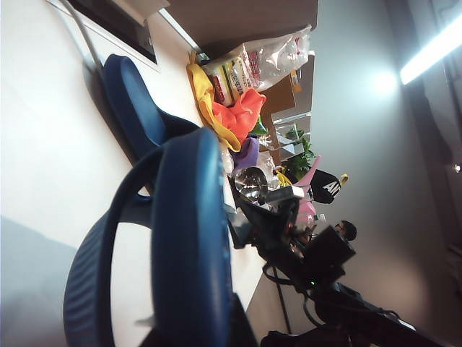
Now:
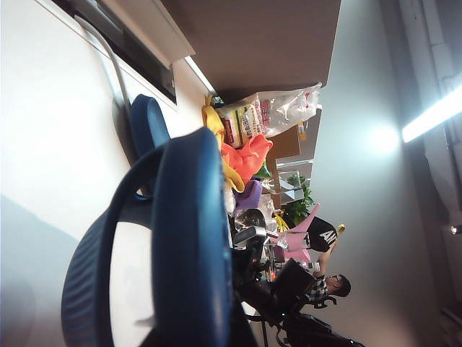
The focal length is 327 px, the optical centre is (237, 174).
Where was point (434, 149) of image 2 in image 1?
[434, 87]
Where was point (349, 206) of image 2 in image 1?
[350, 155]
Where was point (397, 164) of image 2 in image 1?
[397, 107]
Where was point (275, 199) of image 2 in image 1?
[274, 156]
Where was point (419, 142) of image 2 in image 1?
[418, 82]
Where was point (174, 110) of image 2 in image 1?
[155, 70]
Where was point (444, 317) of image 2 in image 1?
[451, 253]
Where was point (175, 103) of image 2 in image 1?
[155, 62]
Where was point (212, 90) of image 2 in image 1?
[195, 46]
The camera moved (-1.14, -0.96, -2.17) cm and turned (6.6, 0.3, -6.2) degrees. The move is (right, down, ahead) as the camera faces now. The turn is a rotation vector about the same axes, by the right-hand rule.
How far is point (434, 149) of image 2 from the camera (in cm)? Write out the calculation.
In image 1: (434, 87)
Lens distortion: small
Without the rotation = (434, 87) rotated by (-6.6, -0.3, 6.2) degrees = (434, 147)
Shift in y = 147 − 149 = -2 px, too small to triangulate
Depth ≈ 373.2 cm
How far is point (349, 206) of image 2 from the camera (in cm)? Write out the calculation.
In image 1: (350, 155)
Lens distortion: small
Without the rotation = (350, 155) rotated by (-6.6, -0.3, 6.2) degrees = (348, 205)
Shift in x = 348 − 349 = -1 px, too small to triangulate
Depth ≈ 420.4 cm
